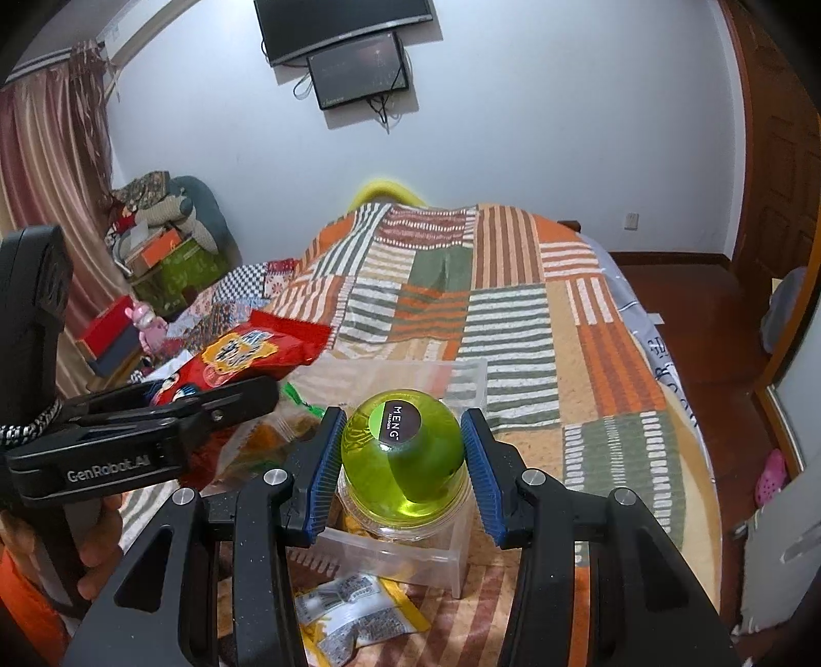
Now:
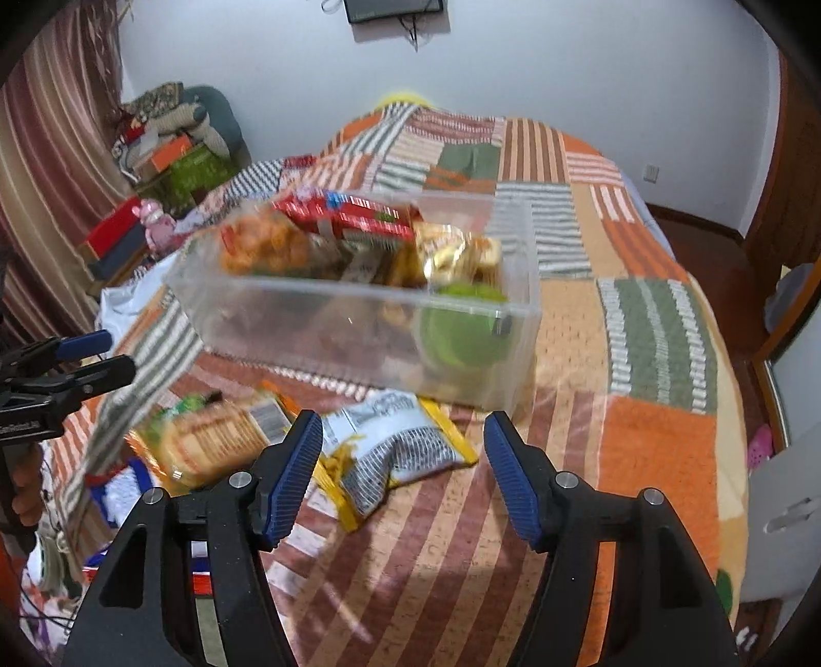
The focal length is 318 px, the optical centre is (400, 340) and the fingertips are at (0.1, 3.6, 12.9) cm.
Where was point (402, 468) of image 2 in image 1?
[364, 638]
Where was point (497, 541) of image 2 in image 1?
out of view
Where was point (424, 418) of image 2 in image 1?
[381, 601]
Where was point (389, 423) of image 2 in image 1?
[349, 609]
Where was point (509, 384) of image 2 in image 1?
[454, 572]
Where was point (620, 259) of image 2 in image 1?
[592, 389]
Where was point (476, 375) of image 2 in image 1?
[427, 563]
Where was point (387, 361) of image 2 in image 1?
[349, 547]
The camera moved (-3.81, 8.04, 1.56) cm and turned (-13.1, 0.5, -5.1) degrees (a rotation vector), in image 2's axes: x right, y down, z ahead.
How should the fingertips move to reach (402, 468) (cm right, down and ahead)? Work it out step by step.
In image 1: (364, 638)
Lens distortion: too large to triangulate
Depth by eye ≈ 14.6 cm
Right of the camera ≈ 0.1 cm
Down from the camera ≈ 6.2 cm
Offset = (right, down, depth) - fingertips = (0.1, 6.2, 14.6) - (0.1, 3.6, 12.9) = (0.0, 2.6, 1.7) cm
Would the fingertips close on that exact spot? no
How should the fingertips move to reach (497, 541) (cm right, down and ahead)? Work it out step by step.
In image 1: out of view, so can't triangulate
Depth by eye ≈ 12.4 cm
Right of the camera ≈ 4.6 cm
Down from the camera ≈ 9.6 cm
Offset = (right, down, depth) - fingertips = (4.6, 9.6, 12.4) - (0.1, 3.6, 12.9) = (4.5, 6.0, -0.5) cm
Would the fingertips close on that exact spot? no
